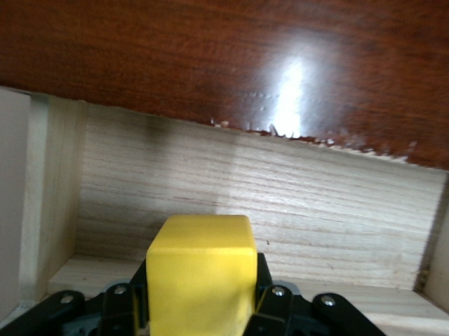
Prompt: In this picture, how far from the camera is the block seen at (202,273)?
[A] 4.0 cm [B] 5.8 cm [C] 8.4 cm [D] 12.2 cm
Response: D

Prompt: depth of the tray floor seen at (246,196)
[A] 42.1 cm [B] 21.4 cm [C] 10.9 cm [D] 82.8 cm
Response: B

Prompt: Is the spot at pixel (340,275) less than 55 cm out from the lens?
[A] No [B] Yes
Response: B

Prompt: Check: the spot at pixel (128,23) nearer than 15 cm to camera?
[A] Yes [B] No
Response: A

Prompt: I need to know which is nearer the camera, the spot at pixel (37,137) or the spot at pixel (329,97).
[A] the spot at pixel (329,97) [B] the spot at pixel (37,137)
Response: A

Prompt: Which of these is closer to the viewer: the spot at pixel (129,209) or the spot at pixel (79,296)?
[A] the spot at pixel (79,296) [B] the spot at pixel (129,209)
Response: A

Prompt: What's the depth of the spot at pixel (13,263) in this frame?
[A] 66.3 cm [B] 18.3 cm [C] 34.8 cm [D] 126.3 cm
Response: B

